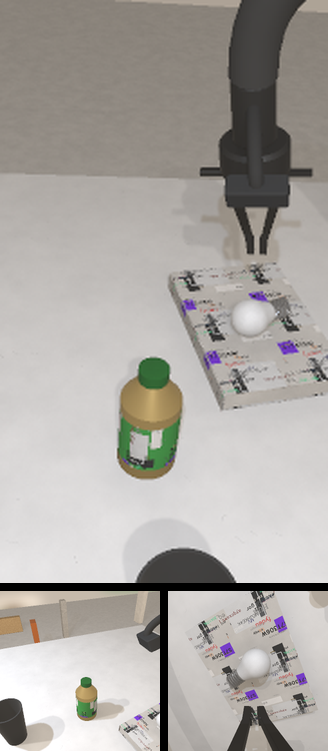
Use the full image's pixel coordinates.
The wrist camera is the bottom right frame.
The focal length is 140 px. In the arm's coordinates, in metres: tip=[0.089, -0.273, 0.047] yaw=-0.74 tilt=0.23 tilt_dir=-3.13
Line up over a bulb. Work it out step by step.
Bulb: at (250, 667)
Where the gripper would land: (259, 672)
Error right in the image: about -0.011 m
Error up in the image: about 0.027 m
Image right, in the arm's axes = (cos(yaw), sin(yaw)) = (cos(-0.74), sin(-0.74)) = (0.738, -0.674)
Image up, in the arm's axes = (-sin(yaw), cos(yaw)) = (0.674, 0.738)
Move = error right * image right + error up * image up = -0.011 * (0.738, -0.674) + 0.027 * (0.674, 0.738) = (0.010, 0.027) m
Goal = tip + move = (0.089, -0.273) + (0.010, 0.027) = (0.099, -0.246) m
Distance to move = sqrt(0.010^2 + 0.027^2) = 0.029 m
Lined up to begin with (within 0.02 m)? 0.029 >= 0.02, so no
